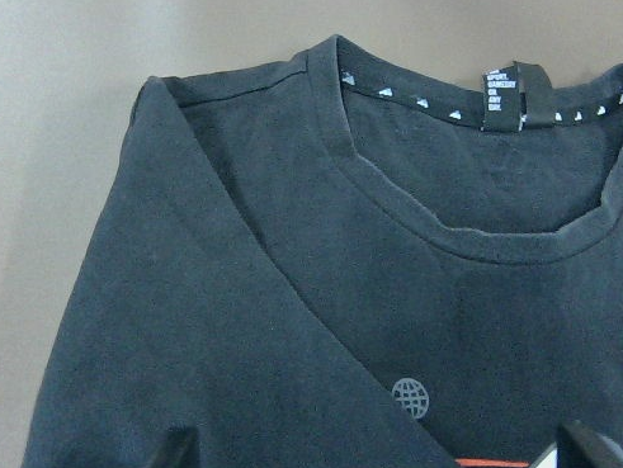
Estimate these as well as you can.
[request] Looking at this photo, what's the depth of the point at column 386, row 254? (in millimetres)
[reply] It's 269 millimetres away.
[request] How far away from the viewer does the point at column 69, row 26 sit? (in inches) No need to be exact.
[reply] Maybe 11 inches.
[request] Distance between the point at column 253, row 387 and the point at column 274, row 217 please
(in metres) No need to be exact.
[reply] Just about 0.08 metres.
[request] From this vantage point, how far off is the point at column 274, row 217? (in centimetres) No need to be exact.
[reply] Approximately 26 centimetres.
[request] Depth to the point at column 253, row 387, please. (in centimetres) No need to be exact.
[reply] Close to 23 centimetres.
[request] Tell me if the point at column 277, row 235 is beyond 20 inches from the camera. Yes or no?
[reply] no
